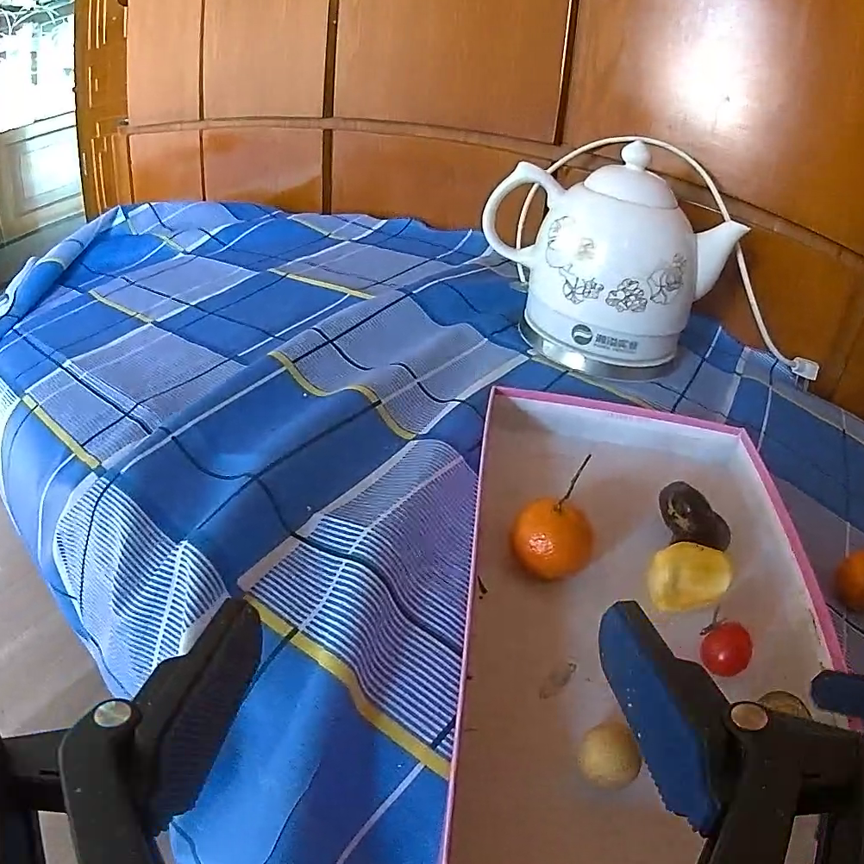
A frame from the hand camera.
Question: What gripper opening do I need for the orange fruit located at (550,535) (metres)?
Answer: 0.041 m

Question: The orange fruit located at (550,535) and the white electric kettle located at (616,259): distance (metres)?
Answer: 0.252 m

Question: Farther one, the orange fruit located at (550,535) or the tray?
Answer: The orange fruit

